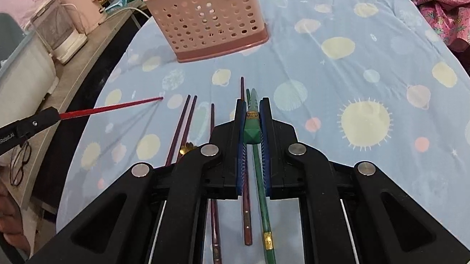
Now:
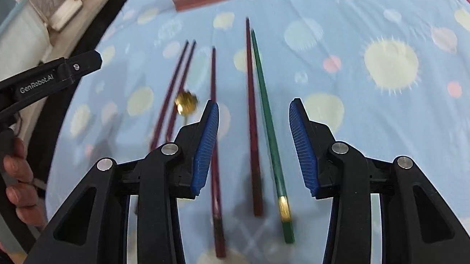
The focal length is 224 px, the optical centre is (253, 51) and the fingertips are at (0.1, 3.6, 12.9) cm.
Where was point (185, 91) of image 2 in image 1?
[188, 141]
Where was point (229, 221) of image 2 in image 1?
[225, 248]
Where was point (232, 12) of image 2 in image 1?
[229, 69]
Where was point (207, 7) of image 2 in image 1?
[206, 60]
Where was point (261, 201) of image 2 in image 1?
[251, 233]
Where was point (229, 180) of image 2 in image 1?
[225, 217]
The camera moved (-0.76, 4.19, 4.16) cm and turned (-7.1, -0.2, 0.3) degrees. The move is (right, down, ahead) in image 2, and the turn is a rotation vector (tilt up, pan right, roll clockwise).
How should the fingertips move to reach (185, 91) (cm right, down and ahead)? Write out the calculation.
Same point in image 1: (188, 141)
Lens distortion: too large to triangulate
Depth by eye: about 23.8 cm
Right of the camera: about -7.6 cm
Down from the camera: about 4.5 cm
Offset = (right, down, depth) - fingertips = (-7.6, 4.5, 23.8) - (0.1, 3.6, 12.9) = (-7.7, 0.9, 10.9) cm
Between the fingers? no
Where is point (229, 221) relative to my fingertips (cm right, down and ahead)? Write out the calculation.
Same point in image 1: (225, 248)
Lens distortion: too large to triangulate
Depth by eye: about 14.4 cm
Right of the camera: about -2.0 cm
Down from the camera: about 14.0 cm
Offset = (right, down, depth) - fingertips = (-2.0, 14.0, 14.4) - (0.1, 3.6, 12.9) = (-2.1, 10.4, 1.5) cm
Between the fingers? no
